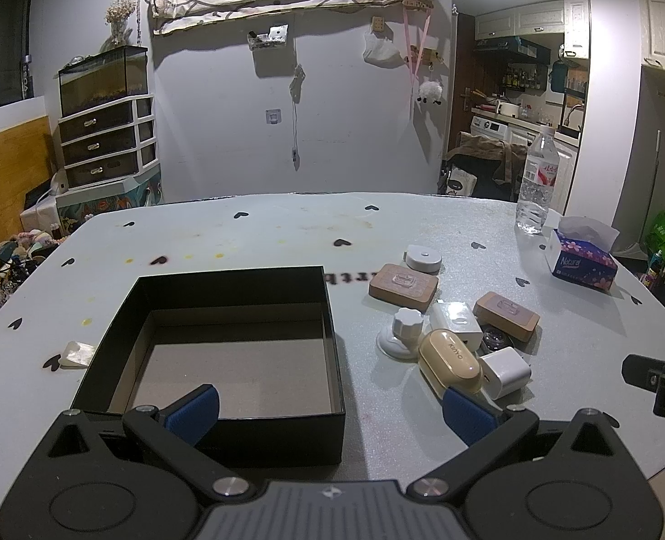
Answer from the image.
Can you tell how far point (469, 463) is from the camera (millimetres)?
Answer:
The depth is 62 mm.
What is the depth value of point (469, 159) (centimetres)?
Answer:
It's 116.5 cm away.
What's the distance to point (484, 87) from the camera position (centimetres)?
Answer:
Maybe 280.9 cm.
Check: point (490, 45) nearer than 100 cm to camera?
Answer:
nope
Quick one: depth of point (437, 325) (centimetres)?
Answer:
33.1 cm.
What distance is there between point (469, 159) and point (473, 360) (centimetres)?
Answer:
I get 111.0 cm.
